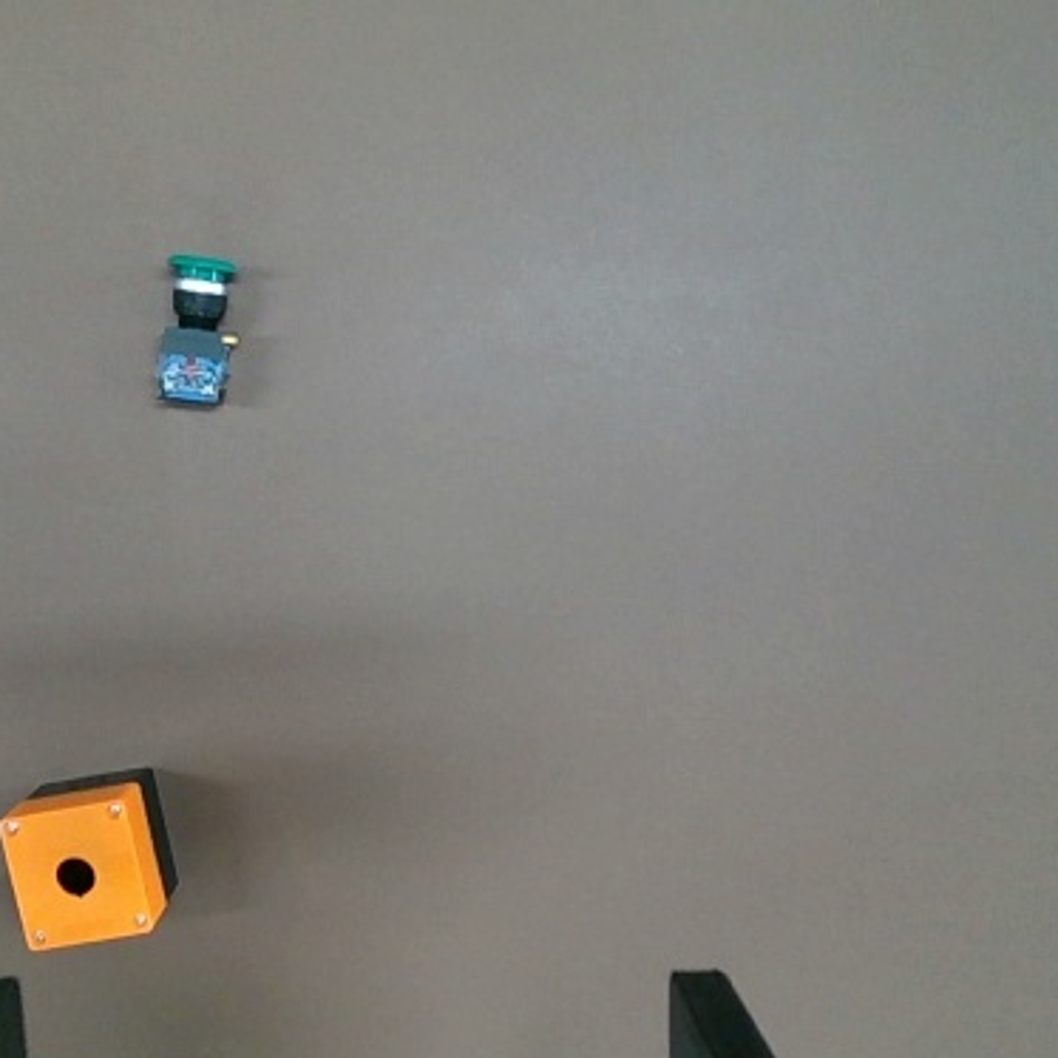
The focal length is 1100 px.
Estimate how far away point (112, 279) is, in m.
0.618
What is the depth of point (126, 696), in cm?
65.2
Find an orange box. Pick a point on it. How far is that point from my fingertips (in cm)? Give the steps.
Where the fingertips would meet: pixel (348, 994), depth ≈ 16.4 cm
Orange box: pixel (89, 858), depth ≈ 60.0 cm
Ahead = object depth - fingertip depth = 60.0 - 16.4 = 43.6 cm
Right of the fingertips ≈ -17.1 cm
Down from the fingertips ≈ 8.5 cm
Total distance = sqrt(ahead^2 + right^2 + down^2) = sqrt(43.6^2 + (-17.1)^2 + 8.5^2) = 47.6 cm
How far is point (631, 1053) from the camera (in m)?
0.680
